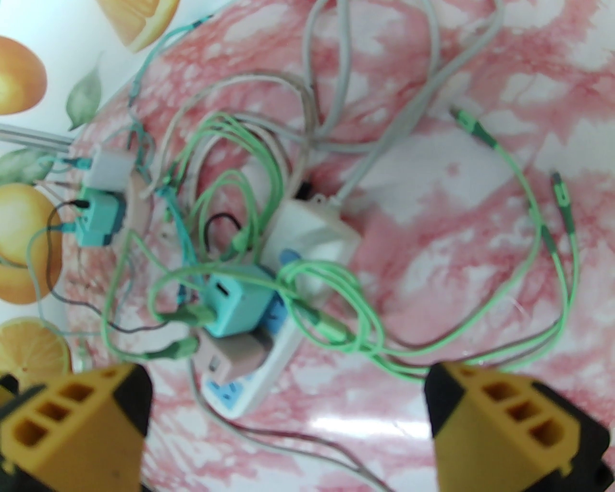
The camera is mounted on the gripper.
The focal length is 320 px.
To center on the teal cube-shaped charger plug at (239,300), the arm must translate left.
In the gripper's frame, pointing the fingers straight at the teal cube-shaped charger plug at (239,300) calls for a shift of 1.2 inches left and 1.1 inches down.
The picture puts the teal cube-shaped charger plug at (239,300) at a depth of 6.9 inches.
